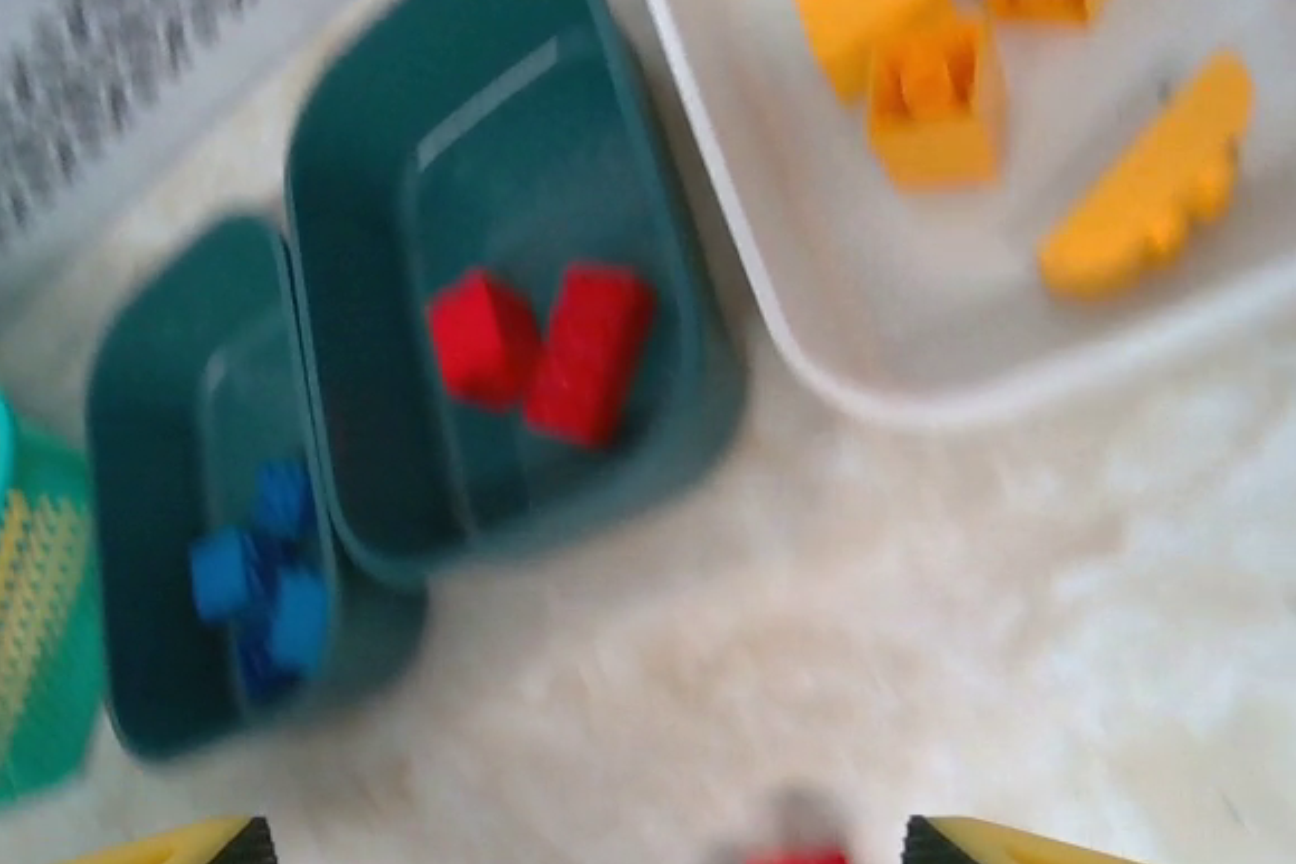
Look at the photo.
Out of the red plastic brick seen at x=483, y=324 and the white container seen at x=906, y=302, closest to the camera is the white container.
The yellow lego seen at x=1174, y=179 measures 2.5 cm across.
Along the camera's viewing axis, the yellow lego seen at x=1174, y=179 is 22.5 cm out.
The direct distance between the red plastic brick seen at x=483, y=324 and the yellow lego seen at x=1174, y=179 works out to 23.0 cm.
